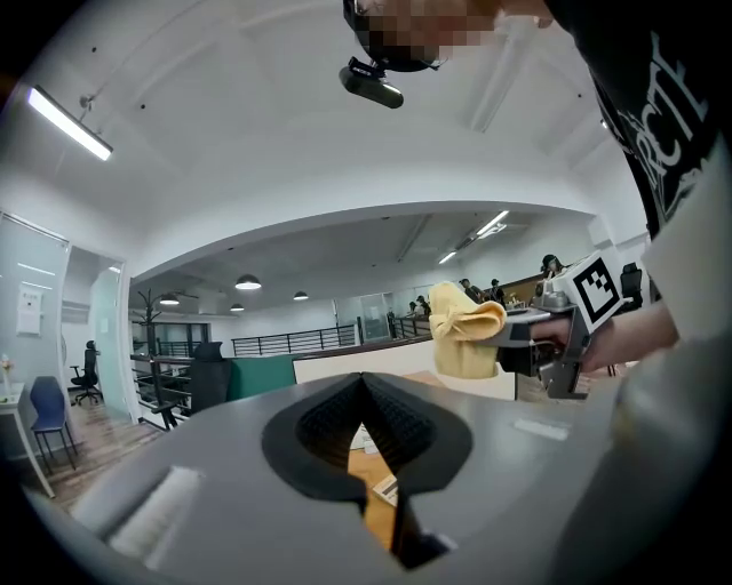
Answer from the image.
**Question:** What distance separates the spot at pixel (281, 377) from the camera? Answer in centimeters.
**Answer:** approximately 119 centimeters

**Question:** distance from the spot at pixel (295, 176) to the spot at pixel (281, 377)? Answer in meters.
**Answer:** approximately 1.95 meters

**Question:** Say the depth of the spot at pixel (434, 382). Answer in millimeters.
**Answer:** approximately 918 millimeters

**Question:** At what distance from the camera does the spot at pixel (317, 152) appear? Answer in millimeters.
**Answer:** approximately 1596 millimeters

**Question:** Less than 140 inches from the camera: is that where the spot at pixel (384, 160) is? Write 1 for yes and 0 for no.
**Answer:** 1

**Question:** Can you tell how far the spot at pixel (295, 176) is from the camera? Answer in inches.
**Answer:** approximately 62 inches

